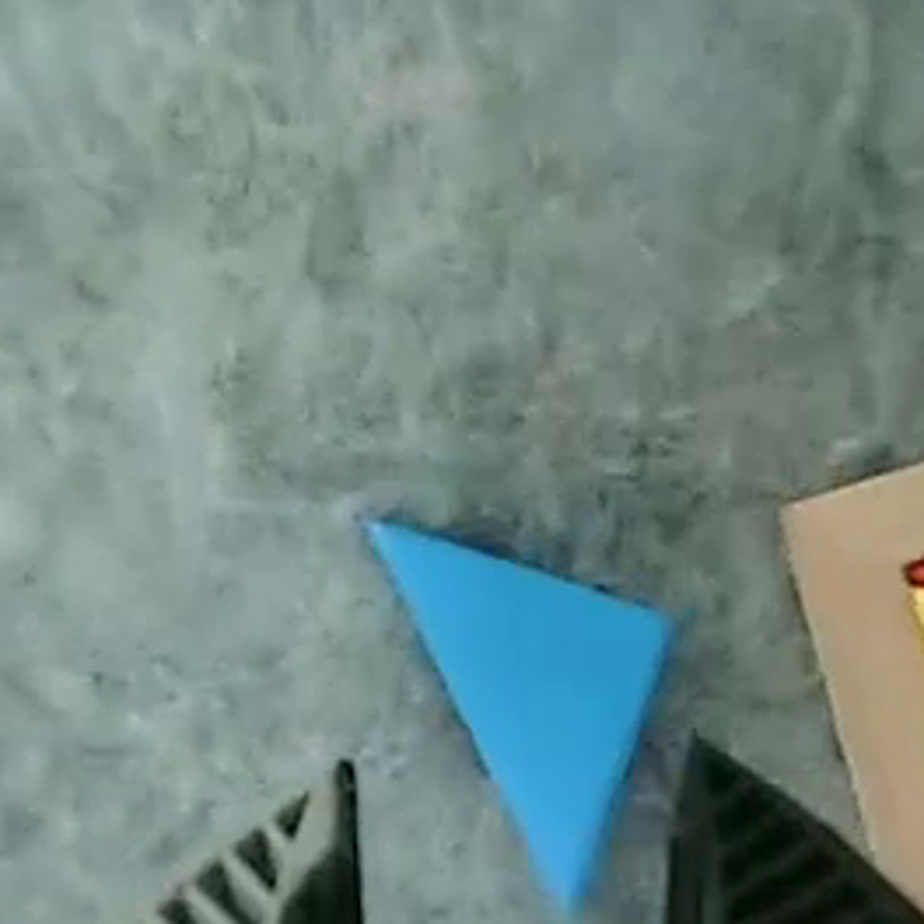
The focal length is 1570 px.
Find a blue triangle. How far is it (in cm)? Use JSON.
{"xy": [540, 680], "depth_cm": 16.8}
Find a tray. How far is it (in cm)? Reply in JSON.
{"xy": [855, 663], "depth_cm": 16.9}
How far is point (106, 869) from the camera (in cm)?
17.3
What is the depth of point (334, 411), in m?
0.175
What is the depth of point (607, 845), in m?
0.175
